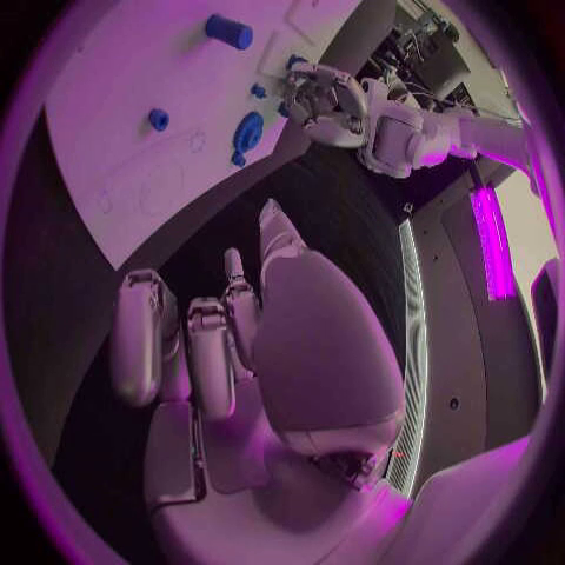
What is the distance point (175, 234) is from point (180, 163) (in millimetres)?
132

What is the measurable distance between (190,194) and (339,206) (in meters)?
1.437

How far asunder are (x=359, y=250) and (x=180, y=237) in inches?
54.37

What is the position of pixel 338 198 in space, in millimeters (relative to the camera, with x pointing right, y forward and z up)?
(595, 1416, 659)

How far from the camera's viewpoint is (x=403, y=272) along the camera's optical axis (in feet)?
5.607

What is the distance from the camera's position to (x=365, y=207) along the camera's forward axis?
5.546 ft

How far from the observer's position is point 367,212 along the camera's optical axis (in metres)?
1.676

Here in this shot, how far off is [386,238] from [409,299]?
678 millimetres

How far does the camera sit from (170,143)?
0.388ft

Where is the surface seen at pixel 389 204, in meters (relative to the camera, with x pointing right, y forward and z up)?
(1.833, 2.126, 1.029)

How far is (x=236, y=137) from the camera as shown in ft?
0.669

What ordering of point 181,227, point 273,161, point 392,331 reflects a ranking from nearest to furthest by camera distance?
point 181,227 → point 273,161 → point 392,331

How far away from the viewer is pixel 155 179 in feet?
0.437

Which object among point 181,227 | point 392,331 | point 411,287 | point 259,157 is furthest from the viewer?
point 411,287

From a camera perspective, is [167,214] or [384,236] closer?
[167,214]

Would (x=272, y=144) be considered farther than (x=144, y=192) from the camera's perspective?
Yes

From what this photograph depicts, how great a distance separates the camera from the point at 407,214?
2057mm

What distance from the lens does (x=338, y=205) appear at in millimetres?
1368

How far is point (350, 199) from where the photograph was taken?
5.065 ft

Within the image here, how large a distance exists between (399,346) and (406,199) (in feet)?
6.793

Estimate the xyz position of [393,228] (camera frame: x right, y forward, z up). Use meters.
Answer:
(1.818, 2.053, 0.668)

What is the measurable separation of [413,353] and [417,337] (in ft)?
0.526

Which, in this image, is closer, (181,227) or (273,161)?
(181,227)
